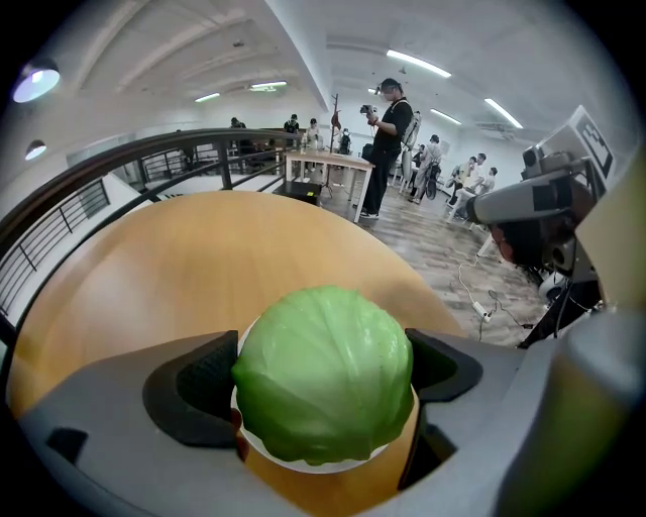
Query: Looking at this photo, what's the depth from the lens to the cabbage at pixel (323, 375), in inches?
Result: 2.5
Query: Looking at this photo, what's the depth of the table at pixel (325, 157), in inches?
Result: 59.5
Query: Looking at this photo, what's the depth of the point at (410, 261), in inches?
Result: 61.2
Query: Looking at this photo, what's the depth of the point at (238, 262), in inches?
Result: 7.9
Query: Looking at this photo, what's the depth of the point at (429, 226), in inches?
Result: 92.1
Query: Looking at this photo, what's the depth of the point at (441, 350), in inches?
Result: 2.5
